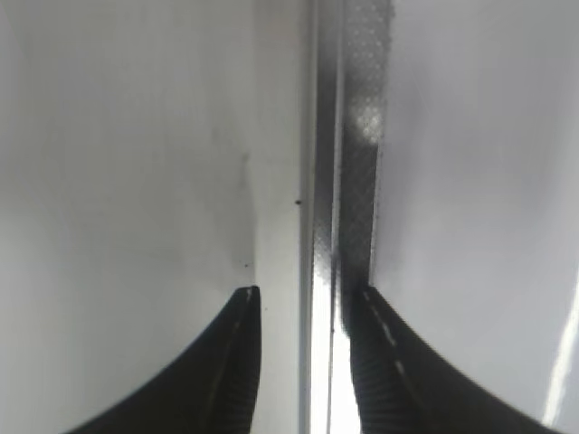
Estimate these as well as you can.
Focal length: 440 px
### I'd like to know how much farther point (13,400) is than point (106,173) from where the camera is. Give it in meters. No need to be exact.
0.03 m

### Estimate the extra distance from the camera to point (297,277) compared with point (372,50). Give it in meters. No need to be exact.
0.03 m

### depth of point (81,145)
Give it in meters. No need to be exact.
0.12 m

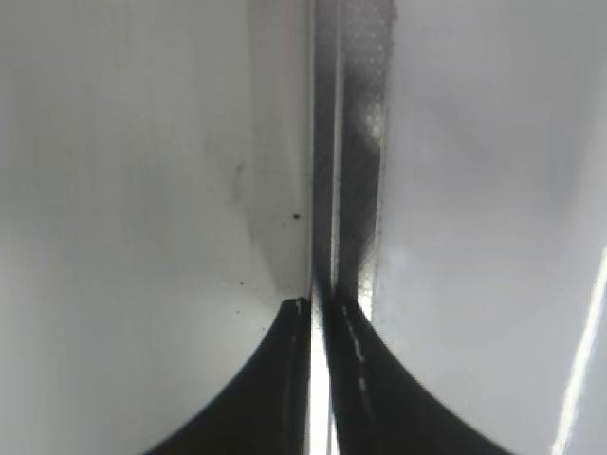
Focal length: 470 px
### depth of point (576,427)
Give it in meters. No need to be exact.
0.15 m

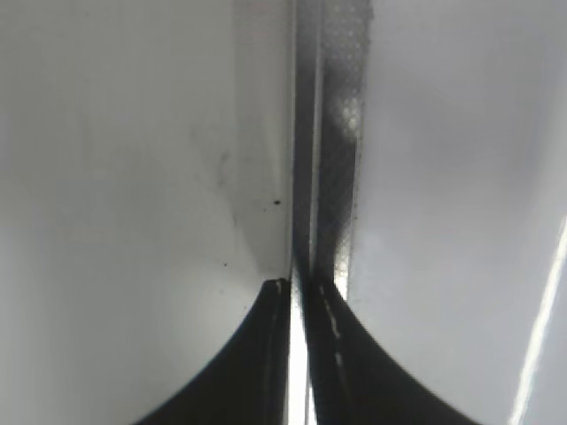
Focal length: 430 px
### depth of point (11,179)
Give it in meters. No need to be exact.
0.12 m

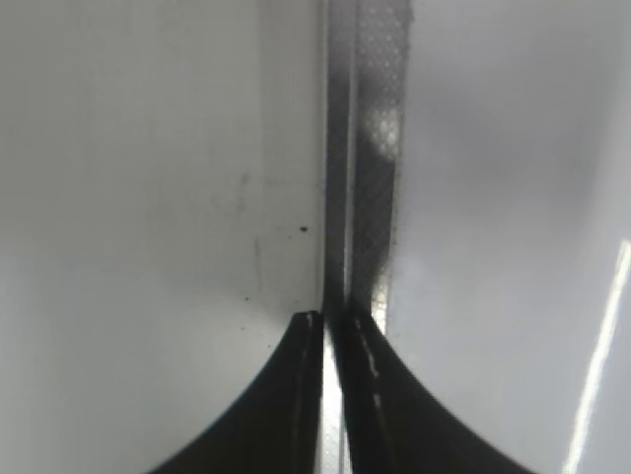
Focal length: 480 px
### depth of point (195,254)
Give it in meters. No need to be exact.
0.13 m

